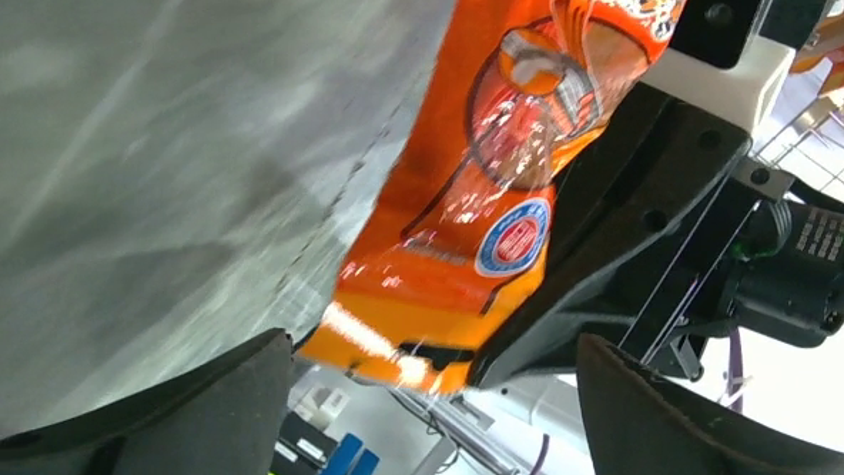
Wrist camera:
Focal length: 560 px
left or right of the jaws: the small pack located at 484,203 right
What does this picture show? A wrist or gripper camera view shows a shiny orange packet beside black robotic hardware, with a grey surface on the left and dark gripper fingers at the bottom edge.
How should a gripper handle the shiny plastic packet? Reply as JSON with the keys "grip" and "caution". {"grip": "Pinch it gently but firmly, keeping the force low", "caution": "Avoid squeezing hard or dragging it on sharp edges, since the thin wrapper could tear or its contents could be crushed"}
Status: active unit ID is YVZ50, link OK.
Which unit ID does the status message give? The status message gives the unit ID as YVZ50.
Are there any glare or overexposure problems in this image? Yes, there are bright reflections on the glossy wrapper, and the lower right background is washed out to white.
